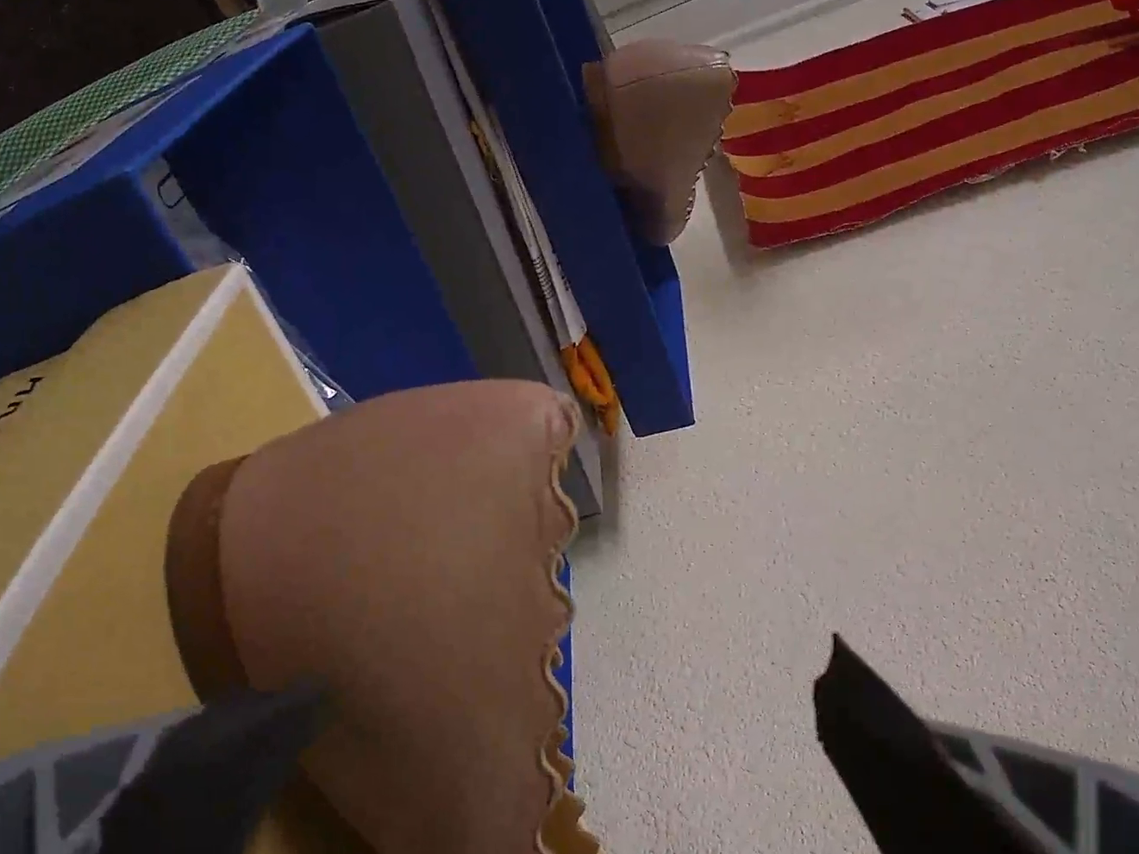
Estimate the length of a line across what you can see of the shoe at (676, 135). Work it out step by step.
True size: about 5.9 cm
Endpoints: (602, 155), (724, 123)
Size in pixels = sqrt((724 - 602)^2 + (155 - 123)^2) = 126 px
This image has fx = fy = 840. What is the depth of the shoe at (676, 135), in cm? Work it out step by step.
Distance = focal length * true size / size in pixels = 840 * 5.9 / 126 = 39.3 cm
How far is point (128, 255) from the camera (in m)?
0.18
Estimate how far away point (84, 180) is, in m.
0.18
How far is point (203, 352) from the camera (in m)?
0.16
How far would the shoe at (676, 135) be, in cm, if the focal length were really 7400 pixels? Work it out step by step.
Distance = focal length * true size / size in pixels = 7400 * 5.9 / 126 = 346.5 cm
